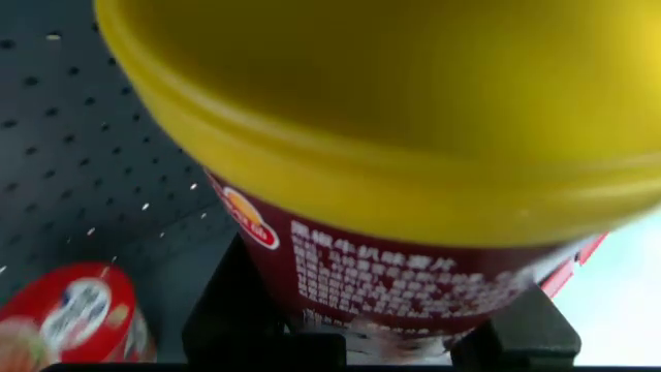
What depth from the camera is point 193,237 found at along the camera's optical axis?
408mm

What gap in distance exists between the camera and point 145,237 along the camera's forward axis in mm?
380

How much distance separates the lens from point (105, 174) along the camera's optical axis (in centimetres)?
30.6

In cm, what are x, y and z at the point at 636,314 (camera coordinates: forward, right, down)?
(39.8, 36.2, 14.5)

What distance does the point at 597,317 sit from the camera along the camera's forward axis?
0.41 m

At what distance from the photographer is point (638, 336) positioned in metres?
0.39

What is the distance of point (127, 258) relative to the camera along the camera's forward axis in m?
0.37

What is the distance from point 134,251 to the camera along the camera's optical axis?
0.38 meters

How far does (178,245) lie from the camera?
0.40 meters

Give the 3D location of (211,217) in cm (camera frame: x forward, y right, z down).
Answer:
(41.2, -14.5, 3.1)

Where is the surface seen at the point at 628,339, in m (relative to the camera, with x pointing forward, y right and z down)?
(0.393, 0.347, 0.172)

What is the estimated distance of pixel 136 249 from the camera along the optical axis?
1.241ft
